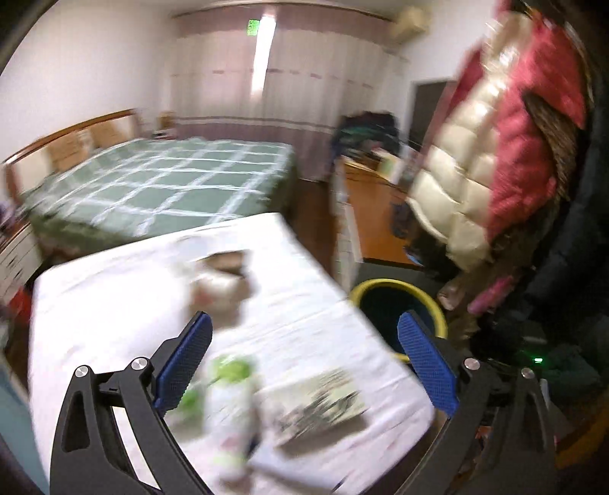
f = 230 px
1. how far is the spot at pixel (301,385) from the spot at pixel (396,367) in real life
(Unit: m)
0.159 m
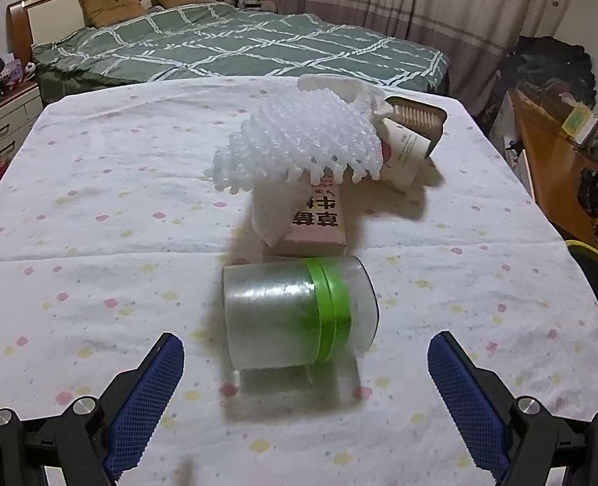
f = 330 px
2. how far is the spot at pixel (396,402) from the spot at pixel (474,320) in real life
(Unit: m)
0.087 m
